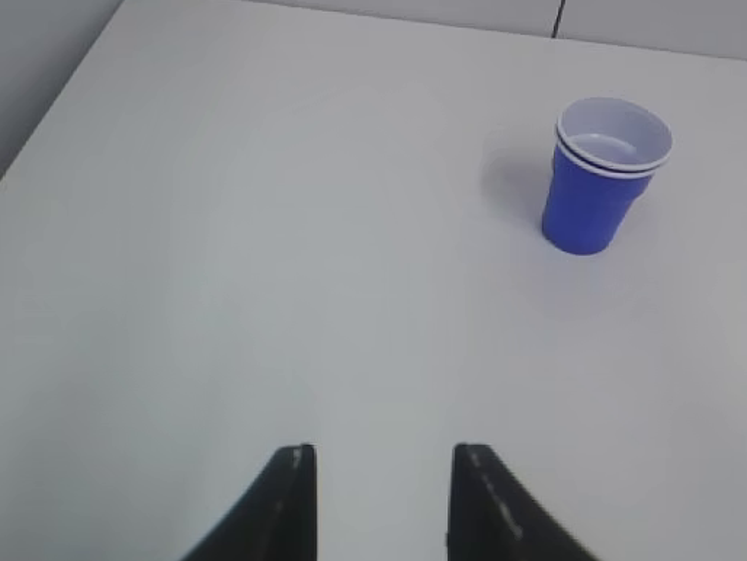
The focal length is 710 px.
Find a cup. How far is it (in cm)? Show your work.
Pixel: (612, 143)
Edge pixels: (546, 235), (635, 105)
Span in pixels = √((635 - 546)² + (235 - 105)²) = 158 px
Real span ≈ 9.9 cm
Distance = focal length · real span / span in pixels = 710 · 9.9 / 158 = 44.5 cm
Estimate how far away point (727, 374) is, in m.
0.428
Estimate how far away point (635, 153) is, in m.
0.467
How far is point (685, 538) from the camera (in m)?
0.362
